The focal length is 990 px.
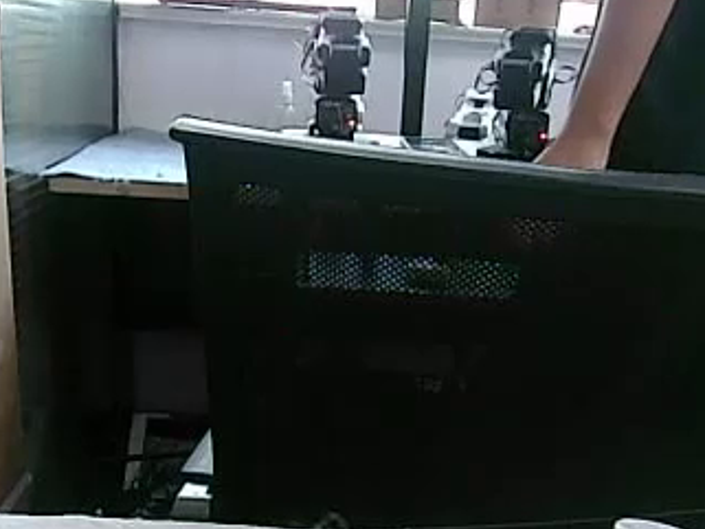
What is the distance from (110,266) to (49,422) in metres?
0.456

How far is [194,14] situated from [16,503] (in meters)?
1.075

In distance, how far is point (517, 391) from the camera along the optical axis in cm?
71.4

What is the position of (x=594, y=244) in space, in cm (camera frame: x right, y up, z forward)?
(16.1, 1.3, 66.6)

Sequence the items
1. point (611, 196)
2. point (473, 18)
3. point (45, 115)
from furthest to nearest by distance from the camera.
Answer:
point (473, 18) > point (45, 115) > point (611, 196)

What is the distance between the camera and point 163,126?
2121mm

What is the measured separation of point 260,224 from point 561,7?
5.429 ft

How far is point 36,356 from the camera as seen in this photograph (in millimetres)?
1549

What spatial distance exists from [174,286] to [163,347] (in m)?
0.139

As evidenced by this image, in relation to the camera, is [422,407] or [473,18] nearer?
[422,407]

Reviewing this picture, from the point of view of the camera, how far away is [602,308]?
0.688 metres

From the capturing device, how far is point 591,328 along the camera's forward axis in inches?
27.36

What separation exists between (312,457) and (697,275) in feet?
0.992

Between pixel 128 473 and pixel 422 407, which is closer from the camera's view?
pixel 422 407

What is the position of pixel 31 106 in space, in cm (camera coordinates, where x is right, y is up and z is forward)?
(-50.4, 24.7, 159.2)

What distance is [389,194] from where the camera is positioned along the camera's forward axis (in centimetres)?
63.9

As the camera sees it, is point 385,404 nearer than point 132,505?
Yes

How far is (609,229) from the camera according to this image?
2.173 feet

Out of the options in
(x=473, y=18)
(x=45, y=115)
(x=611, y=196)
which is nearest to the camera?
(x=611, y=196)

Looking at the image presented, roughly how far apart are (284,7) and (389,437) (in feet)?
5.181

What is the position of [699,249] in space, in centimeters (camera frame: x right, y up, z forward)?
(23.1, 1.0, 66.7)

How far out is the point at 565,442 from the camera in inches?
28.79

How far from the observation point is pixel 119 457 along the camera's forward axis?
6.396 feet
